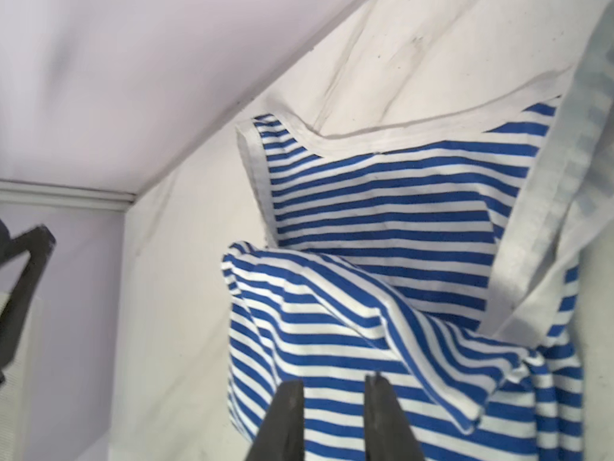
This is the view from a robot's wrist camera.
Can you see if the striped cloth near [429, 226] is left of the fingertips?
no
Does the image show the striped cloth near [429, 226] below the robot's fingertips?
no
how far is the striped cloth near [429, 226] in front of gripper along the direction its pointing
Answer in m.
0.115m
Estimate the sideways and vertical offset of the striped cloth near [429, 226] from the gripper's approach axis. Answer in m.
right by 0.051m and down by 0.030m
